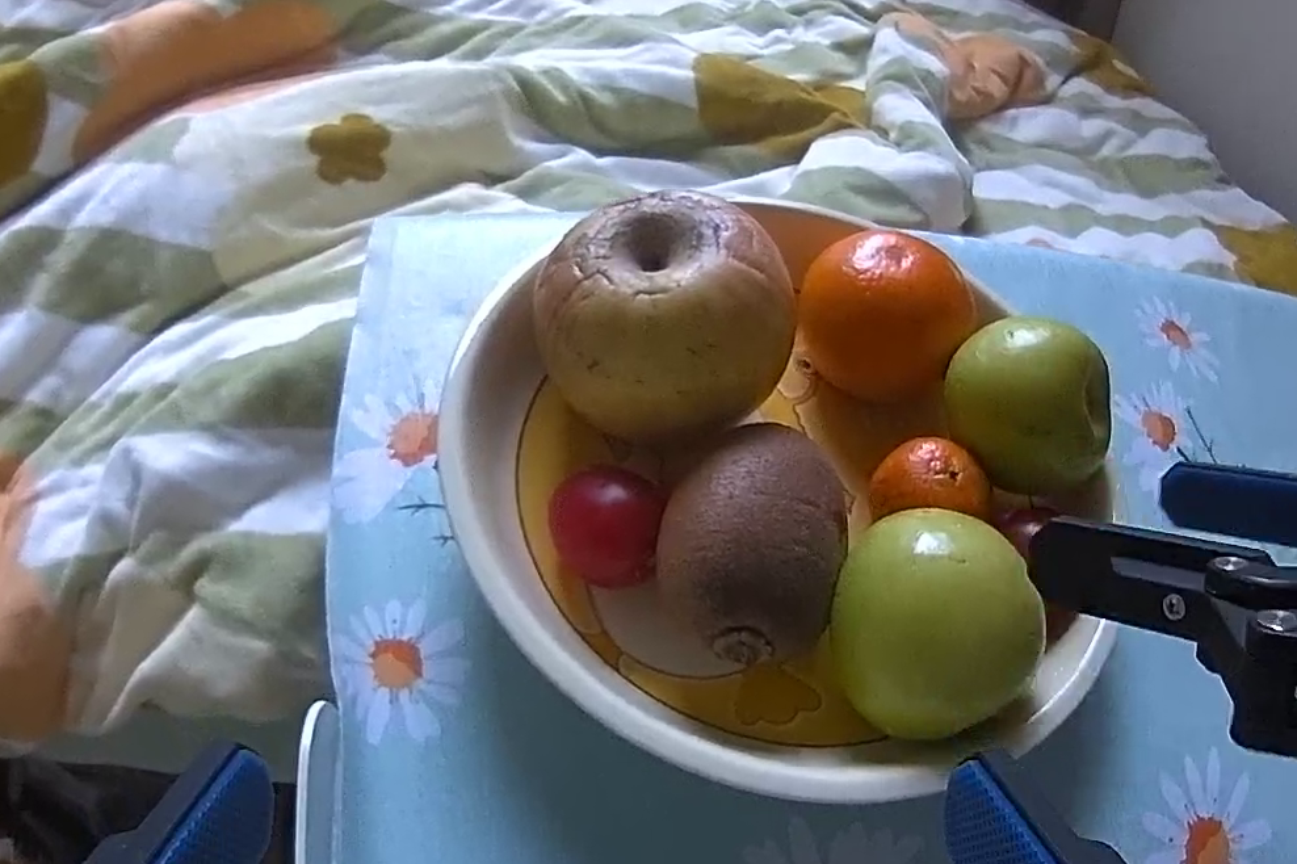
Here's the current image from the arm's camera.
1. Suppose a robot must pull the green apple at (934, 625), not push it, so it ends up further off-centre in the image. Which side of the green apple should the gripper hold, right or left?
Right
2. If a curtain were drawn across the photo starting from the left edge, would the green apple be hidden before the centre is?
No
